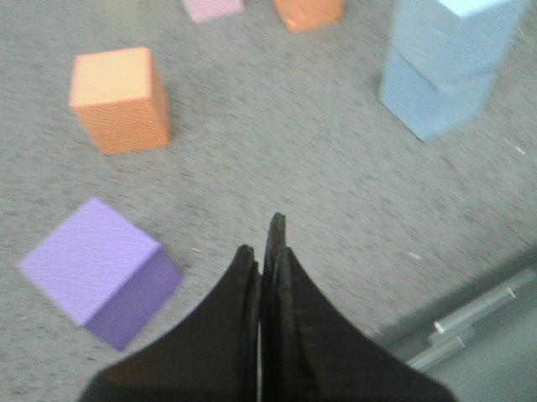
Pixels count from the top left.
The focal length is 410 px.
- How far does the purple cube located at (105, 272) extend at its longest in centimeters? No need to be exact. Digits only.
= 8
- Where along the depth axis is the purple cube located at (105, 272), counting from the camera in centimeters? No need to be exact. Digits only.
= 24
